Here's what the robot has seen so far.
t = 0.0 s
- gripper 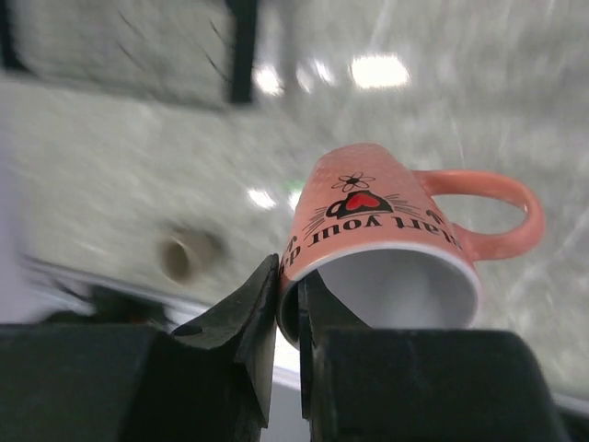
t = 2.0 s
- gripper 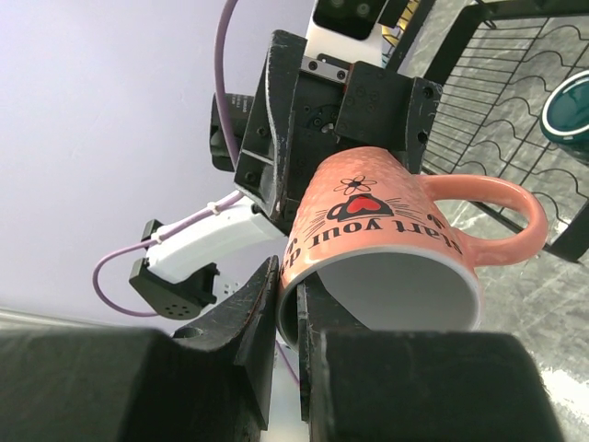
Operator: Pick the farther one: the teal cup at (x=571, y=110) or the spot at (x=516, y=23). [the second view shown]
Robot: the spot at (x=516, y=23)
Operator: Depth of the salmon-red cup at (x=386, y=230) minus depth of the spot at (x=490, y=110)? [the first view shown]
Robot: roughly -20.3 cm
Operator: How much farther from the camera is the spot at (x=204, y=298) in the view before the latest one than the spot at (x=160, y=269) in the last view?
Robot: 7.6 cm
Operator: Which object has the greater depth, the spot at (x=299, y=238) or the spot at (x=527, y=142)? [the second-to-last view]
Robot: the spot at (x=527, y=142)
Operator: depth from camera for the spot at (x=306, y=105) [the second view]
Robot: roughly 23.9 cm
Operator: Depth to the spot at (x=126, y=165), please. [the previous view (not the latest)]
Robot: roughly 54.1 cm
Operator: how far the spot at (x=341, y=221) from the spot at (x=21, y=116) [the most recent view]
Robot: roughly 82.0 cm
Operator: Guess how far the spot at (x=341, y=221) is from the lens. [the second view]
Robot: roughly 12.2 cm
